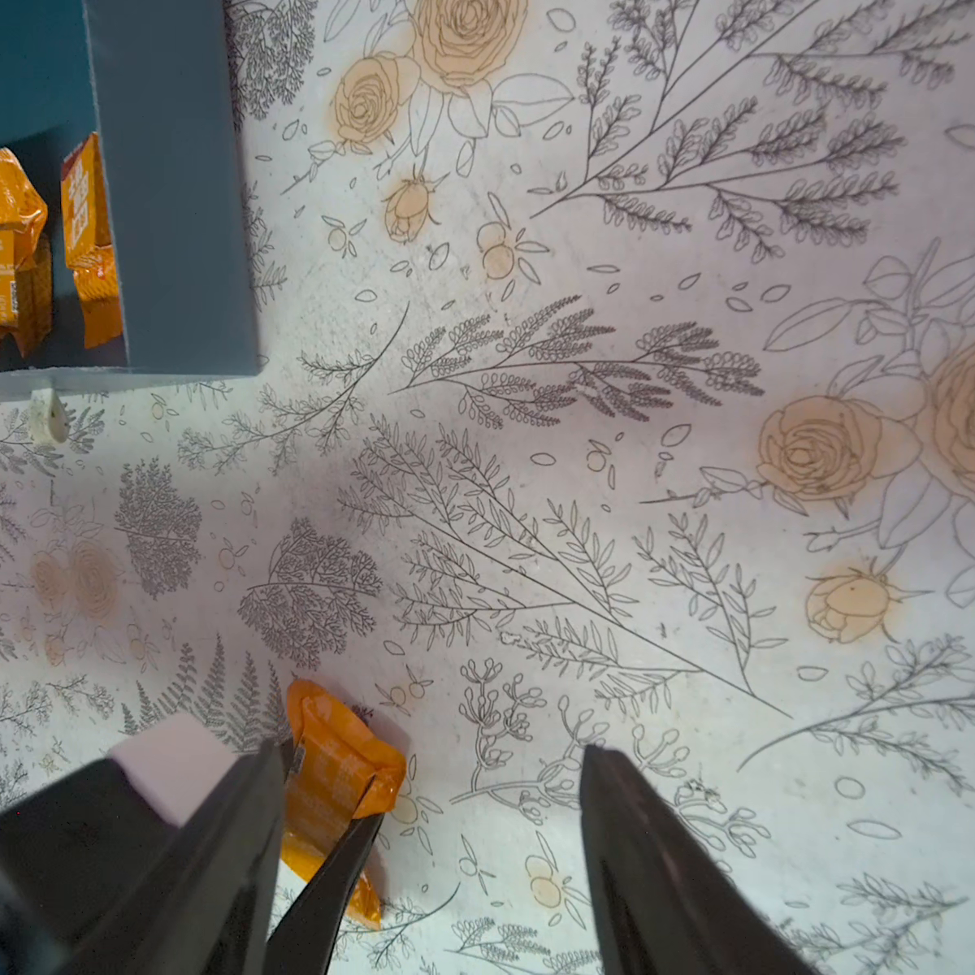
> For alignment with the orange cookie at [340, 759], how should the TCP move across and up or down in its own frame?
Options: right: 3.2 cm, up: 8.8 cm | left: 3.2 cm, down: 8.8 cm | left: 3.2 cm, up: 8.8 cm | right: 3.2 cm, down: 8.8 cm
left: 3.2 cm, down: 8.8 cm
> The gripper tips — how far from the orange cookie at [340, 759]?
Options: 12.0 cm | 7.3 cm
12.0 cm
